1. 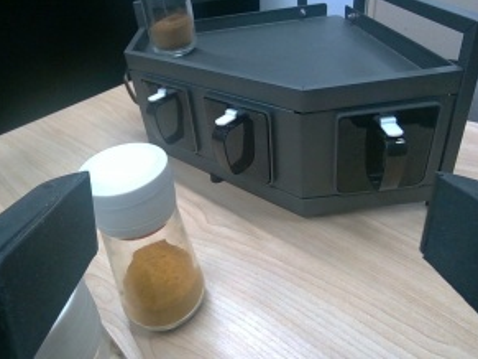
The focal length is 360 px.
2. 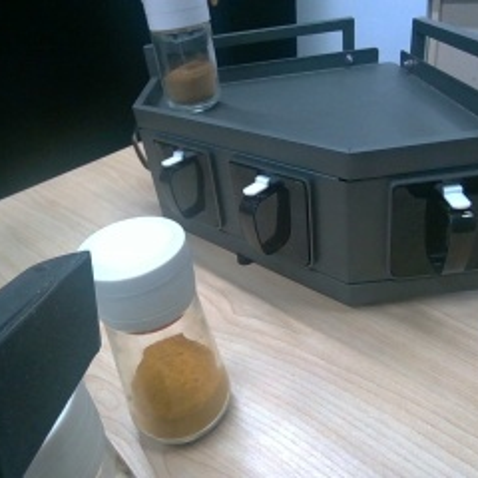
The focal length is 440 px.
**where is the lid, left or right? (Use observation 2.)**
Left.

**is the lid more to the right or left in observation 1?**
Left.

